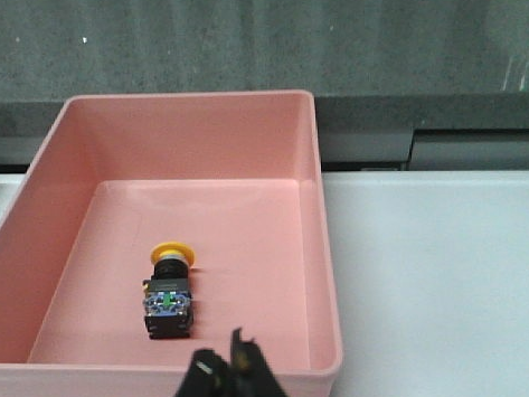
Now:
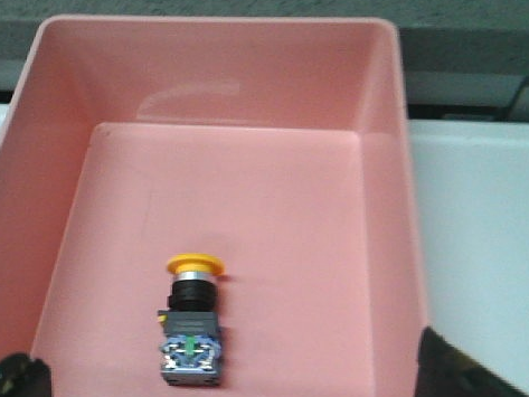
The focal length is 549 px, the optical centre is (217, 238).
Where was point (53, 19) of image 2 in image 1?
[75, 98]
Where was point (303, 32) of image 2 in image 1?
[247, 98]
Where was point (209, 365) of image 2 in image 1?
[181, 311]
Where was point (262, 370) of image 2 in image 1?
[224, 326]
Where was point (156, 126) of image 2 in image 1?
[145, 181]
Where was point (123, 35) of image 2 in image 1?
[122, 106]
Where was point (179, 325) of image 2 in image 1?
[159, 287]
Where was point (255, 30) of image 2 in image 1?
[214, 98]
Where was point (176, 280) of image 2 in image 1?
[157, 262]
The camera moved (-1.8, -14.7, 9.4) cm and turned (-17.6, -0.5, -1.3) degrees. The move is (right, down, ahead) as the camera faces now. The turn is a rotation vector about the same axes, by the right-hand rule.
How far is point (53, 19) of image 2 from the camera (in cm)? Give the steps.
In image 1: (75, 98)
Lens distortion: small
Corrected for the turn = (75, 98) rotated by (17.6, 0.5, 1.3) degrees = (66, -107)
Parallax in y = -107 - 19 = -126 px
Pixels from centre = -107 - 238 = -345 px
Depth = (focal length * move down - pixels from centre * move ahead) / parallax = (549 * (-14.7) - (-345) * 9.4) / (-126) = (-8070.3 - (-3243)) / (-126) = -4827.3 / (-126) = 38.3 cm
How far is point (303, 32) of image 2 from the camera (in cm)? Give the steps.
In image 1: (247, 98)
Lens distortion: small
Corrected for the turn = (247, 98) rotated by (17.6, 0.5, 1.3) degrees = (262, -103)
Parallax in y = -103 - 32 = -135 px
Pixels from centre = -103 - 238 = -341 px
Depth = (focal length * move down - pixels from centre * move ahead) / parallax = (549 * (-14.7) - (-341) * 9.4) / (-135) = (-8070.3 - (-3205.4)) / (-135) = -4864.9 / (-135) = 36.0 cm
